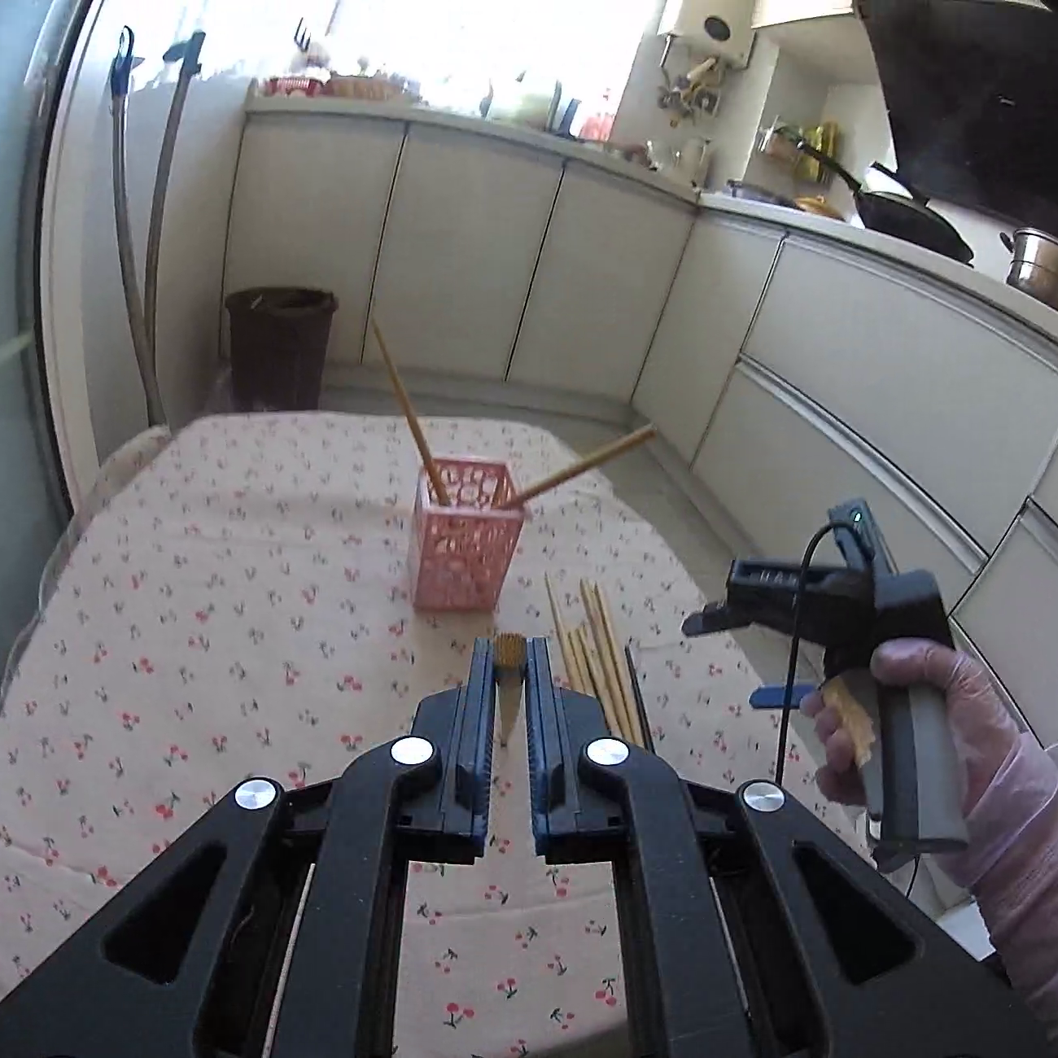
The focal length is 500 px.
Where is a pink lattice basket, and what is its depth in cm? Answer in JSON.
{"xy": [461, 545], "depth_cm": 35.8}
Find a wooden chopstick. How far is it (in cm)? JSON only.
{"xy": [430, 461], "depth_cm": 37.0}
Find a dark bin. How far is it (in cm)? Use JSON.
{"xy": [276, 325], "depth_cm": 86.3}
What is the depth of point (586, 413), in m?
1.50
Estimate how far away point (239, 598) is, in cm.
34.6
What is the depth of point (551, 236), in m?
1.13
